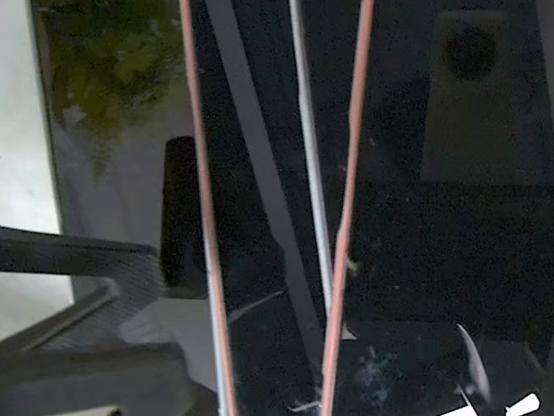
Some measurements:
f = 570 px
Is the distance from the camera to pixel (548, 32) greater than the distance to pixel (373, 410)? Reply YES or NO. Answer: NO
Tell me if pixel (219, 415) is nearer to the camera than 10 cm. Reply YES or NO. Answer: NO
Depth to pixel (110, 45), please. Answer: 20.5 cm
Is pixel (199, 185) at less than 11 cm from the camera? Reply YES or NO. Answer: NO
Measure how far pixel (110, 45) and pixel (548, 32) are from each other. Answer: 14.4 cm
